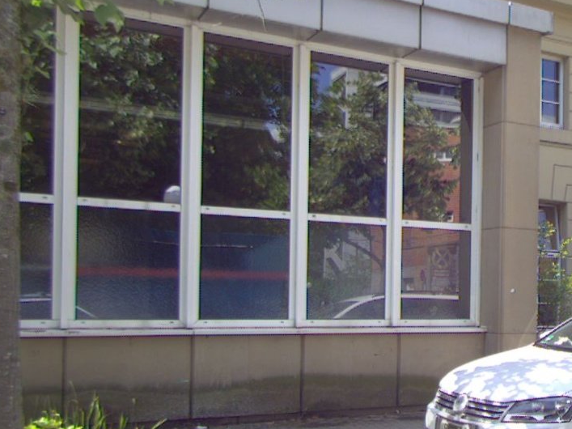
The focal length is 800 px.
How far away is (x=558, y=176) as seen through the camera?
16953 mm

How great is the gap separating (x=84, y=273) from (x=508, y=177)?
15.8ft

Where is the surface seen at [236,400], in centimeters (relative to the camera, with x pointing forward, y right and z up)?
(858, -50, -188)

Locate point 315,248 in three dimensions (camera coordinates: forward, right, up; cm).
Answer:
(1035, 39, -42)

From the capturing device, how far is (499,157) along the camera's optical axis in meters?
9.49

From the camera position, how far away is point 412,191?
38.9 feet

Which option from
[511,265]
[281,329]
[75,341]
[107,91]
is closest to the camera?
[75,341]

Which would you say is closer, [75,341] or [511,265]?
[75,341]

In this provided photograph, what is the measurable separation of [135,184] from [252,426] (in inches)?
564

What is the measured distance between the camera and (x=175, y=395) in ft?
27.6

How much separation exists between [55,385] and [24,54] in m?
4.05

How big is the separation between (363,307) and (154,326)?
2931mm

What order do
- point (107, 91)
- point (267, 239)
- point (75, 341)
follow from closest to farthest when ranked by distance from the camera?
1. point (75, 341)
2. point (267, 239)
3. point (107, 91)

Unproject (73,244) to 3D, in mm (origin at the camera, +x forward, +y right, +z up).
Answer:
(8382, -1991, -305)

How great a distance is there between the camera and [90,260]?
8444 millimetres

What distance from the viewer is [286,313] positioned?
901 cm

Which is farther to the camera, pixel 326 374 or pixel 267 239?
pixel 267 239

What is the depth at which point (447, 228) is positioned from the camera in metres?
10.3

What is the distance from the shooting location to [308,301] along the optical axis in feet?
33.7

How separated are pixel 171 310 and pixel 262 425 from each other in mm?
1468

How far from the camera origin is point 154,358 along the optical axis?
8367 mm

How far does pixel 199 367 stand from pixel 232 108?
19.5 ft
